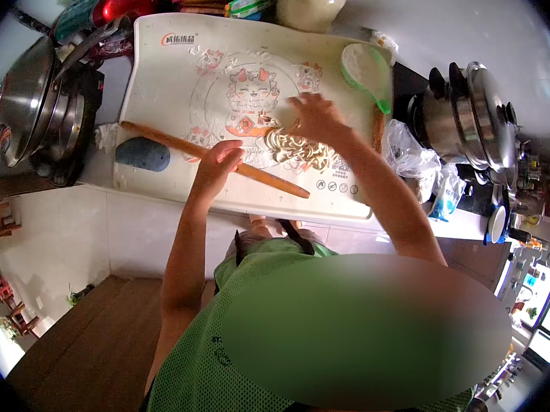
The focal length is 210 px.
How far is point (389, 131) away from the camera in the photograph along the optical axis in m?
0.445

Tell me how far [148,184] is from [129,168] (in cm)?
7.1

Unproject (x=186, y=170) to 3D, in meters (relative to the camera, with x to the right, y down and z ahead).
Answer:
(-0.207, -0.081, 0.460)

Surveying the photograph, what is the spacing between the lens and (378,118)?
1.527 ft

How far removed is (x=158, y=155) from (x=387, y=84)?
610 millimetres

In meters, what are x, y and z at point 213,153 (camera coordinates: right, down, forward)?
(-0.108, -0.091, 0.352)

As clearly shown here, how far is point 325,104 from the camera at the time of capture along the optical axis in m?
0.347

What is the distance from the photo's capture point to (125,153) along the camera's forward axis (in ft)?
1.404

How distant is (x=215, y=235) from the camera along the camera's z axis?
1248 mm

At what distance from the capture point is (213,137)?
0.450 meters

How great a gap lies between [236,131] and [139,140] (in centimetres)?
24.9

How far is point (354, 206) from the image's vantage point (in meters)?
0.523

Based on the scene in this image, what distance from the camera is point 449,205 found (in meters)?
0.519

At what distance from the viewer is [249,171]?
17.86 inches

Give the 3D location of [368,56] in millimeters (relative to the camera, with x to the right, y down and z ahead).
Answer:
(236, -369, 392)
